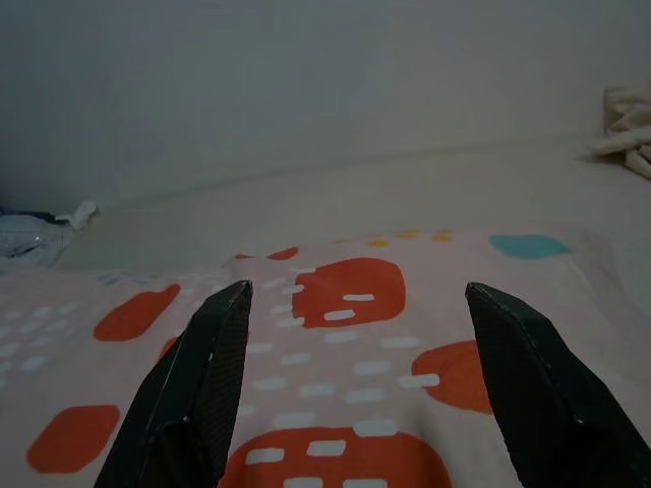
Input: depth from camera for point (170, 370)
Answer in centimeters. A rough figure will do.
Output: 7
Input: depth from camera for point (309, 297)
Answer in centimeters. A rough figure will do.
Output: 26
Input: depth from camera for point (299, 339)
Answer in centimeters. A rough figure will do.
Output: 23
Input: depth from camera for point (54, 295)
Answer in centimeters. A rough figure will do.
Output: 38
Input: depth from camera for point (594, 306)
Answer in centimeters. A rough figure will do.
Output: 23
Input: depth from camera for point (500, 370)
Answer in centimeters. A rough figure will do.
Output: 9
